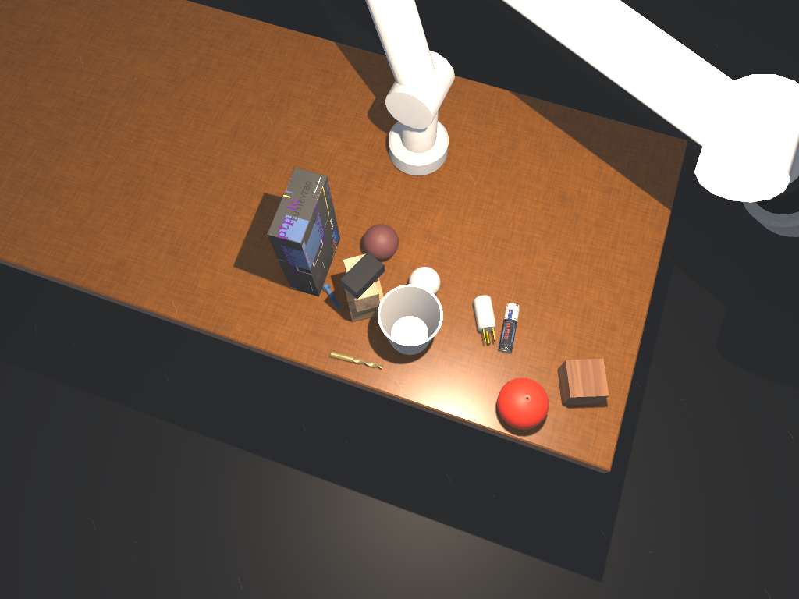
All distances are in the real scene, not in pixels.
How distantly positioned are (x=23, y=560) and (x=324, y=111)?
49.94 inches

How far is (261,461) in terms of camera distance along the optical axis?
158.7 centimetres

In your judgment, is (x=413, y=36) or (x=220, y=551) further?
(x=220, y=551)

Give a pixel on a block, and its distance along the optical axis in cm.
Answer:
[583,381], 81.2 cm

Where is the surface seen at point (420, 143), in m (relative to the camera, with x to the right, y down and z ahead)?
(0.030, -0.220, 0.922)

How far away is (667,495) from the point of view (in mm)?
1553

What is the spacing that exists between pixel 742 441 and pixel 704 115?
52.58 inches

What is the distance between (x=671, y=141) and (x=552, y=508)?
91.9 centimetres

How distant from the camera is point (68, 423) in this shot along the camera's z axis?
1.623m

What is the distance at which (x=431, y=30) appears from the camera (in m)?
2.048

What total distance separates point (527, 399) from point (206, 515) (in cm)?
104.2

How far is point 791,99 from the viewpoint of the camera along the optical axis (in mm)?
494

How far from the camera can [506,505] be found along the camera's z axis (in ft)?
5.078

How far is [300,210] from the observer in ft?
2.493

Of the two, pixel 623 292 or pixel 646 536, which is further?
pixel 646 536

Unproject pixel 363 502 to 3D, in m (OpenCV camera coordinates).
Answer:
(-0.084, 0.481, 1.552)

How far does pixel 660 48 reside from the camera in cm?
51.0

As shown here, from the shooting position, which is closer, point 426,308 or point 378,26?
point 378,26
